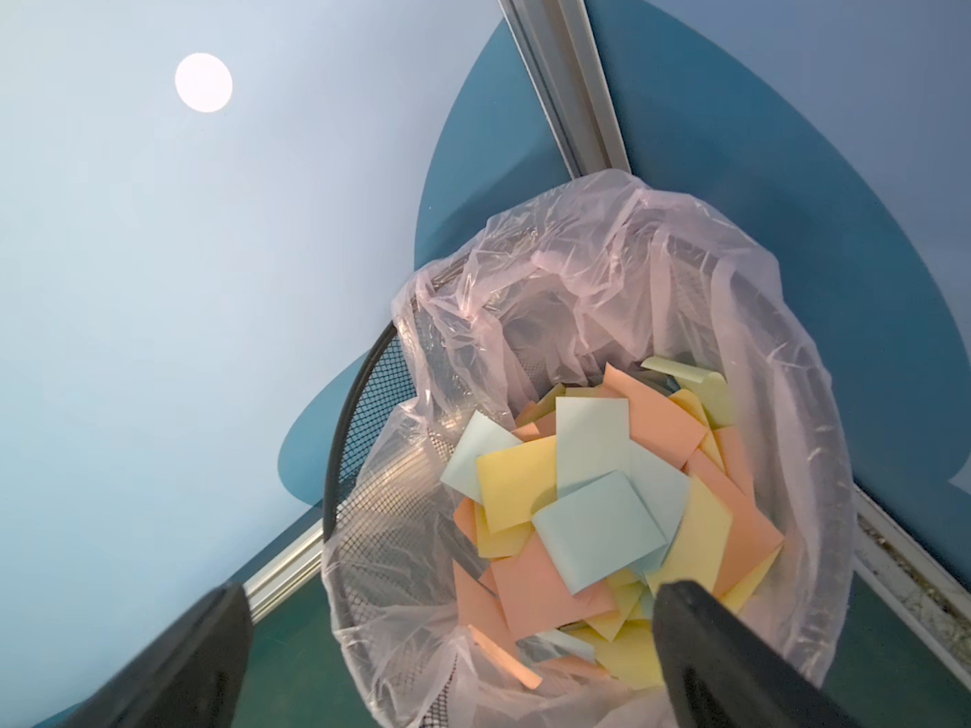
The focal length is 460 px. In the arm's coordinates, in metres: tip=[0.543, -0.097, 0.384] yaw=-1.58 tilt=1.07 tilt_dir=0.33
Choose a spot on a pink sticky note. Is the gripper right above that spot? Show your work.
Pink sticky note: at (540, 605)
Going straight down, the gripper lands at: (648, 641)
Gap right in the picture ≈ -0.059 m
Gap up in the picture ≈ 0.017 m
Picture right, in the arm's axes = (cos(yaw), sin(yaw)) = (cos(-1.58), sin(-1.58)) = (-0.009, -1.000)
Picture up, in the arm's axes = (-sin(yaw), cos(yaw)) = (1.000, -0.009)
Move = gap right * picture right + gap up * picture up = -0.059 * (-0.009, -1.000) + 0.017 * (1.000, -0.009) = (0.018, 0.059) m
New position = tip + move = (0.543, -0.097) + (0.018, 0.059) = (0.561, -0.038) m
Distance to move = sqrt(0.018^2 + 0.059^2) = 0.062 m
Lined up (within 0.02 m)? 0.062 >= 0.02, so no
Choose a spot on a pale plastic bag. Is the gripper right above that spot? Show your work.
Pale plastic bag: at (614, 271)
Going straight down, the gripper lands at: (648, 641)
Gap right in the picture ≈ 0.036 m, ignoring height (the point only appears left of the landing spot because of the viewpoint)
Gap up in the picture ≈ 0.149 m
Picture right, in the arm's axes = (cos(yaw), sin(yaw)) = (cos(-1.58), sin(-1.58)) = (-0.009, -1.000)
Picture up, in the arm's axes = (-sin(yaw), cos(yaw)) = (1.000, -0.009)
Move = gap right * picture right + gap up * picture up = 0.036 * (-0.009, -1.000) + 0.149 * (1.000, -0.009) = (0.149, -0.037) m
New position = tip + move = (0.543, -0.097) + (0.149, -0.037) = (0.692, -0.134) m
Distance to move = sqrt(0.149^2 + (-0.037)^2) = 0.154 m
Lined up (within 0.02 m)? 0.154 >= 0.02, so no
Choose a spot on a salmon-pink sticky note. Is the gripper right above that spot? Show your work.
Salmon-pink sticky note: at (752, 539)
Going straight down, the gripper lands at: (648, 641)
Gap right in the picture ≈ 0.065 m
Gap up in the picture ≈ 0.045 m
Picture right, in the arm's axes = (cos(yaw), sin(yaw)) = (cos(-1.58), sin(-1.58)) = (-0.009, -1.000)
Picture up, in the arm's axes = (-sin(yaw), cos(yaw)) = (1.000, -0.009)
Move = gap right * picture right + gap up * picture up = 0.065 * (-0.009, -1.000) + 0.045 * (1.000, -0.009) = (0.044, -0.065) m
New position = tip + move = (0.543, -0.097) + (0.044, -0.065) = (0.587, -0.162) m
Distance to move = sqrt(0.044^2 + (-0.065)^2) = 0.078 m
Lined up (within 0.02 m)? 0.078 >= 0.02, so no
